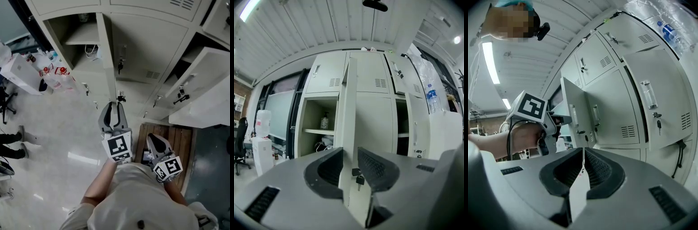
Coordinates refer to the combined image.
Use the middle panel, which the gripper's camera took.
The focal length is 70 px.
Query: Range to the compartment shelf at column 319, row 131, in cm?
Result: 40.0 cm.
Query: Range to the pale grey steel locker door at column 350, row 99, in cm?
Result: 12.6 cm.
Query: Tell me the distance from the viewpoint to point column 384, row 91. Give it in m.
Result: 0.366 m.
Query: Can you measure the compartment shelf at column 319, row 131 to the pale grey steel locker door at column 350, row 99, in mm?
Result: 358 mm.
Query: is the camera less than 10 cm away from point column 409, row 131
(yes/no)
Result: No.
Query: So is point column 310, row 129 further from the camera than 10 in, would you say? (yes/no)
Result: Yes.
